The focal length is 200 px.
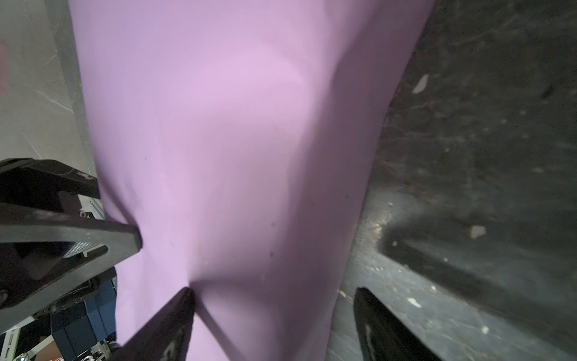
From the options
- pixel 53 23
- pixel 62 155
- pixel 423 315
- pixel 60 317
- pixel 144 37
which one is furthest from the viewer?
pixel 60 317

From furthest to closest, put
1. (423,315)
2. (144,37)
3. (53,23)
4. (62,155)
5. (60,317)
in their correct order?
(60,317) → (62,155) → (53,23) → (423,315) → (144,37)

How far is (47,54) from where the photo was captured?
0.460m

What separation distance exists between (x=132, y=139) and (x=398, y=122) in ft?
0.378

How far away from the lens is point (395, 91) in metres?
0.089

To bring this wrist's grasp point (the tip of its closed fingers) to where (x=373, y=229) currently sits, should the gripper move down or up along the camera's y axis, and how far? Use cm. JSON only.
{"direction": "up", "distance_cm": 2.5}

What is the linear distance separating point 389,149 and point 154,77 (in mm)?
100

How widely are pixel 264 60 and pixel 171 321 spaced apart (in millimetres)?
87

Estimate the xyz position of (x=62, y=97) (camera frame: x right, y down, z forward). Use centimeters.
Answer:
(-52.9, -19.3, 49.8)

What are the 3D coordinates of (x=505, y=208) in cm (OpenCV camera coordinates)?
(8.8, 1.0, 7.7)

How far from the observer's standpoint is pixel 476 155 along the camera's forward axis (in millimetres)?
79

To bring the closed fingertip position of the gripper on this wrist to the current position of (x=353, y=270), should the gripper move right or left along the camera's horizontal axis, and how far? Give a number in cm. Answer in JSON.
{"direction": "right", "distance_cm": 4.8}

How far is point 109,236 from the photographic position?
11.0 cm

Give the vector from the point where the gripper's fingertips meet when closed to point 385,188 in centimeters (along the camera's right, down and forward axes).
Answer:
(5.5, -4.7, 0.7)

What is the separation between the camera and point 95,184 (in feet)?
0.461

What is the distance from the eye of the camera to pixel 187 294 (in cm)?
8.6

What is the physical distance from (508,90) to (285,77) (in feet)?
0.262

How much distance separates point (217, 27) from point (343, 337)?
0.584 ft

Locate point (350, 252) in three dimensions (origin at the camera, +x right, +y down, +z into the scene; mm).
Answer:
(45, 41, 122)

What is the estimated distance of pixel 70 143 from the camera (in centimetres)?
53.5

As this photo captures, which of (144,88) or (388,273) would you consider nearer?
(144,88)

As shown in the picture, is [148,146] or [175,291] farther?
[175,291]

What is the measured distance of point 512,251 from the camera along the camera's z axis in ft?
0.260

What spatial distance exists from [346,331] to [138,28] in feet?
0.613

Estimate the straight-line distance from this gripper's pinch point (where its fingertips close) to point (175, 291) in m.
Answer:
0.054

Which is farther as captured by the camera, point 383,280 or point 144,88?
point 383,280

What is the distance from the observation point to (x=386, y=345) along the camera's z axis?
7.1cm
